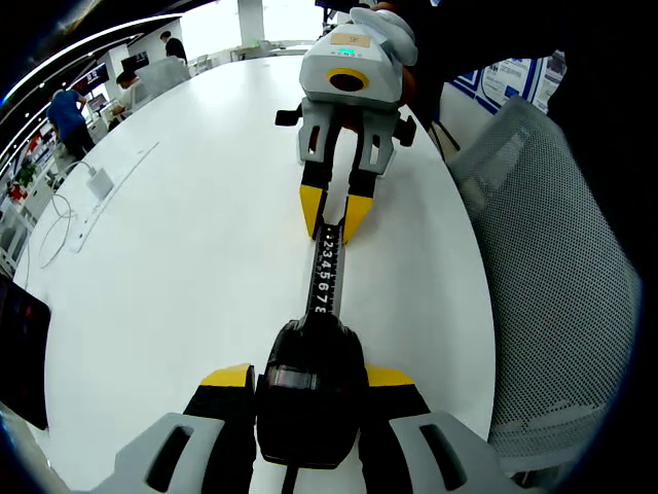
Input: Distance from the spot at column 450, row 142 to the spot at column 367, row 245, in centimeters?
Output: ~225.4 centimeters
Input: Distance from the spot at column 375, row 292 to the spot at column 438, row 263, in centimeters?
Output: ~7.9 centimeters
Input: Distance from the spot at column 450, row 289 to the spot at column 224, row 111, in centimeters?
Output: ~55.9 centimeters
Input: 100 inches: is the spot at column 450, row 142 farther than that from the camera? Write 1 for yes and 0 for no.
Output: 0
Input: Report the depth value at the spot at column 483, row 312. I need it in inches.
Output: ~6.8 inches
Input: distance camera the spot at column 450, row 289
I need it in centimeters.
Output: ~18.5 centimeters
